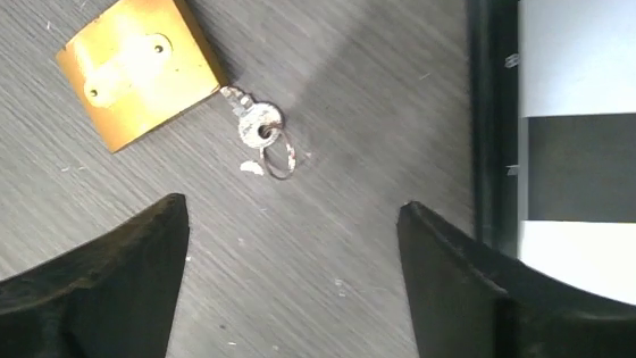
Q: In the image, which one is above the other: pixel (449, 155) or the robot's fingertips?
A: pixel (449, 155)
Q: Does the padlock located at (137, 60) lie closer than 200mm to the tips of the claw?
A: yes
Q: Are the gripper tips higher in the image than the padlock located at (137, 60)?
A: no
